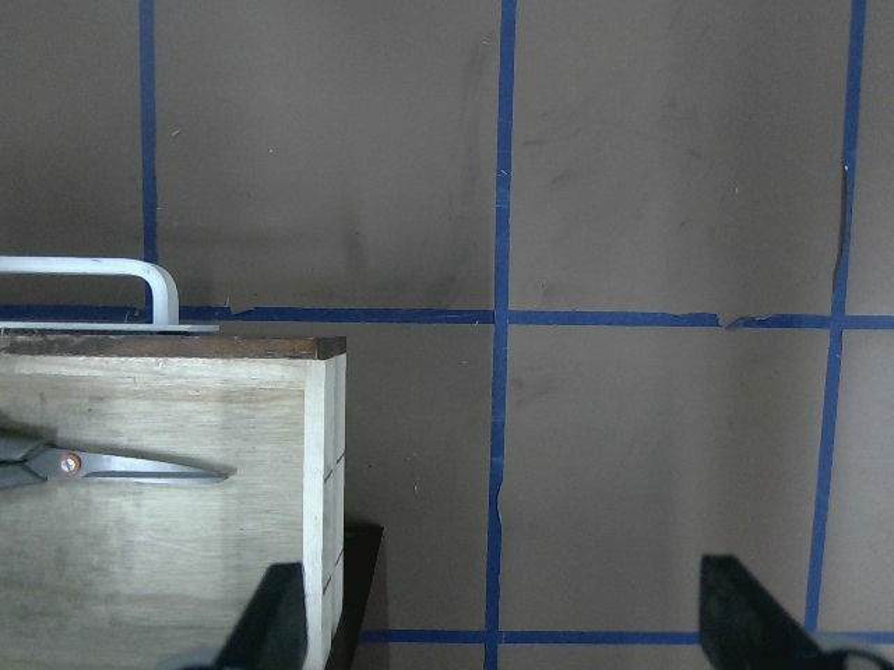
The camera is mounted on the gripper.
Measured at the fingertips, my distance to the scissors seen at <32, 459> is 11.3 inches.
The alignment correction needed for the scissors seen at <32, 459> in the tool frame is 9.1 inches left and 1.0 inches down.
